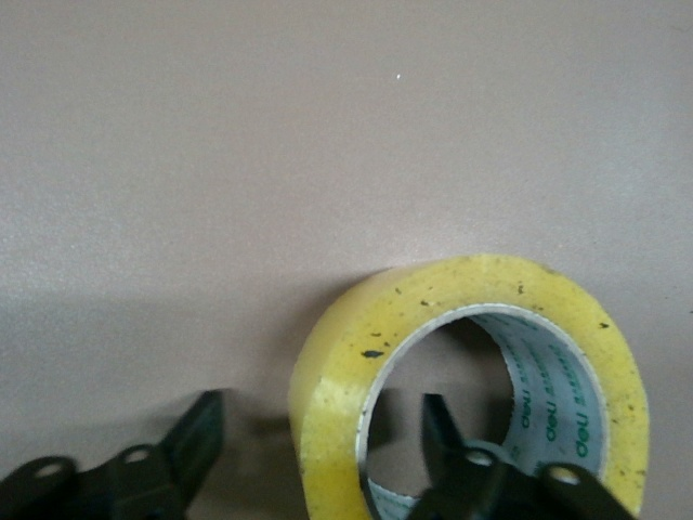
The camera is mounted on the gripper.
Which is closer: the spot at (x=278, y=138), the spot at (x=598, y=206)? the spot at (x=278, y=138)
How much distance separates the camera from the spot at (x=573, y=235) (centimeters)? 18.5 centimetres
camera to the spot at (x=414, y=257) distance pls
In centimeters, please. 16.9 centimetres
